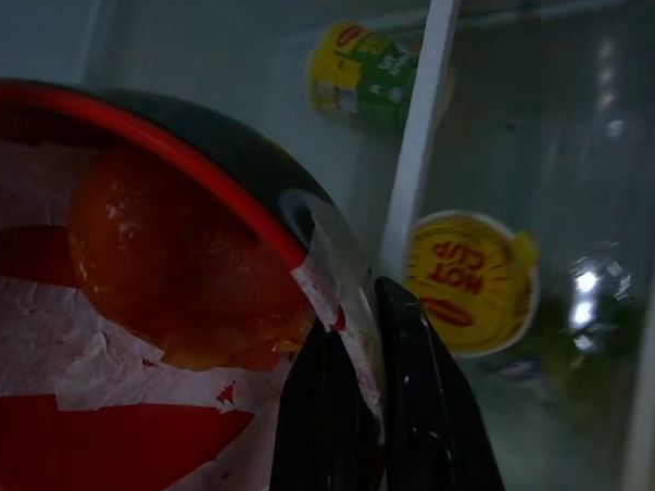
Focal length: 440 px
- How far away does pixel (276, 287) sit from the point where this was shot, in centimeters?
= 12.5
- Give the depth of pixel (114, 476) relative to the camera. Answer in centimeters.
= 14.0
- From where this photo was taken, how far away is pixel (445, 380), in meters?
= 0.068
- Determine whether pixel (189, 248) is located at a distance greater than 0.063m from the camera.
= yes
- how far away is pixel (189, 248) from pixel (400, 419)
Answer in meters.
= 0.080
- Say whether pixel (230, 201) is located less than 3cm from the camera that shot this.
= no
